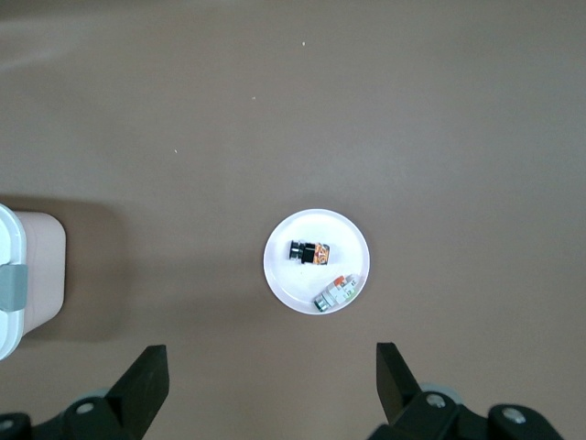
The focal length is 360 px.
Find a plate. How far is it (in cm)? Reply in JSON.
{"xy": [296, 283], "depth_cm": 63.3}
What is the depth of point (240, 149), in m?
0.63
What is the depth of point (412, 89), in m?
0.62
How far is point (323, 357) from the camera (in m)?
0.64
